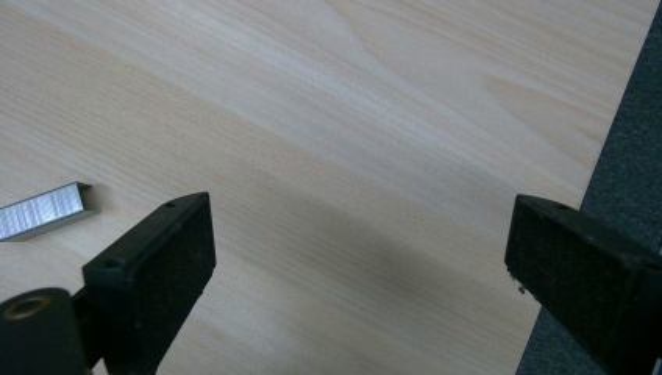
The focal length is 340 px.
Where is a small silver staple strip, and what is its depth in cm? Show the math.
Location: (47, 211)
Edges: (38, 196), (50, 228)
Size in pixels = sqrt((50 - 38)^2 + (228 - 196)^2) = 34 px
Real size ≈ 1.3 cm
Depth = focal length * real size / size in pixels = 340 * 1.3 / 34 = 13.0 cm
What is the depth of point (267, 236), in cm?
13.9
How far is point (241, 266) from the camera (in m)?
0.137
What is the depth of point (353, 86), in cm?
14.8
